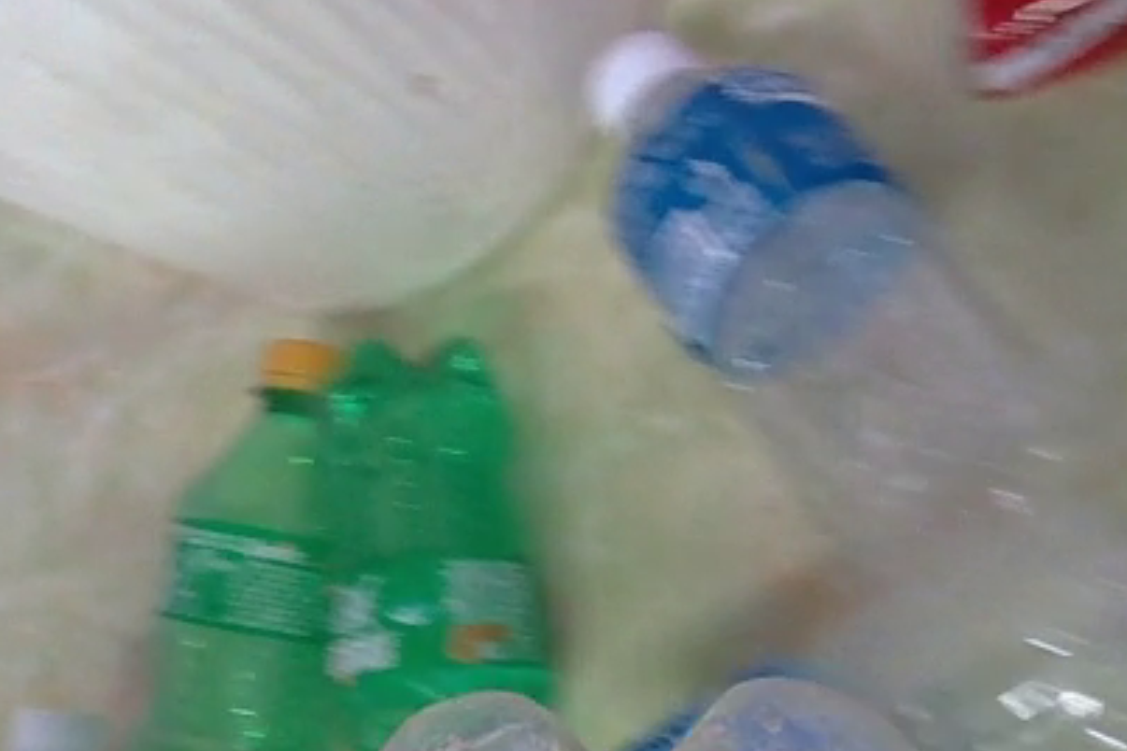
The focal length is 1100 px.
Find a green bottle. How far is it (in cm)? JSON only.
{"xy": [435, 592], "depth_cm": 28.2}
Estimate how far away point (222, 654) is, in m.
0.316
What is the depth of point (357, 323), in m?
0.391
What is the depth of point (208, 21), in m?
0.241
